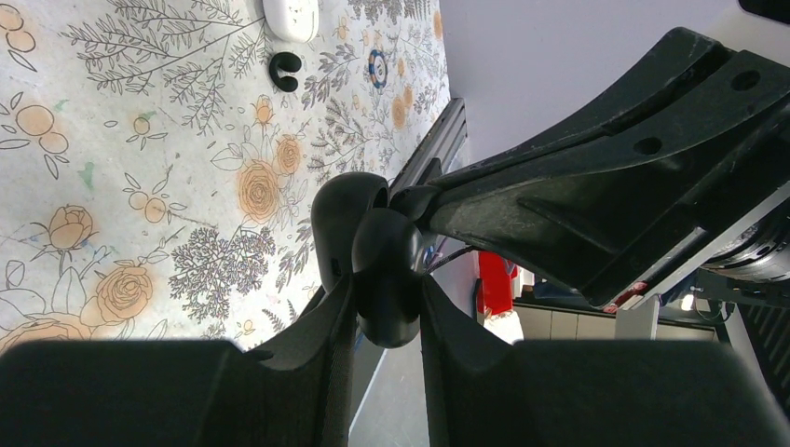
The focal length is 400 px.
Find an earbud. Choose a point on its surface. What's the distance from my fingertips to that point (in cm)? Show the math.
Where the fingertips would meet: at (390, 278), depth ≈ 14.9 cm
Earbud: at (286, 62), depth ≈ 27.9 cm
Forward = object depth − fingertip depth = 27.9 − 14.9 = 13.0 cm
Right of the fingertips ≈ -7.5 cm
Down from the fingertips ≈ -13.4 cm
Straight-line distance = √(forward² + right² + down²) = √(13.0² + (-7.5)² + (-13.4)²) = 20.1 cm
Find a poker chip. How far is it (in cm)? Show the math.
Location: (376, 64)
Edge pixels: (378, 50), (378, 88)
Size in the image = 88 − 50 = 38 px
Physical size ≈ 3.9 cm
Depth = focal length × physical size ÷ size in the image = 400 × 3.9 ÷ 38 = 41.1 cm
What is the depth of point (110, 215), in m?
0.183
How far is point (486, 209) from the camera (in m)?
0.147
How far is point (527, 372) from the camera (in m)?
0.039
